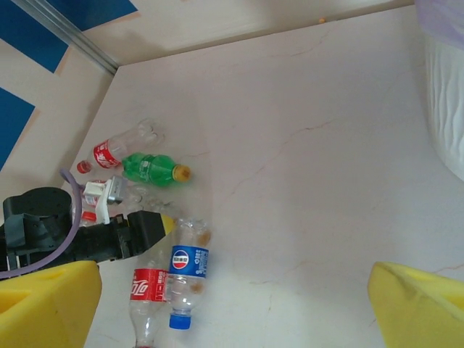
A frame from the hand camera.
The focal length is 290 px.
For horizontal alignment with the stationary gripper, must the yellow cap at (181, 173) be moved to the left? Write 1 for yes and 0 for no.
0
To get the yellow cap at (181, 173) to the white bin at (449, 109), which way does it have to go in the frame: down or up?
up
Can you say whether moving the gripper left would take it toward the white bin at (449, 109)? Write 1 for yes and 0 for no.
0
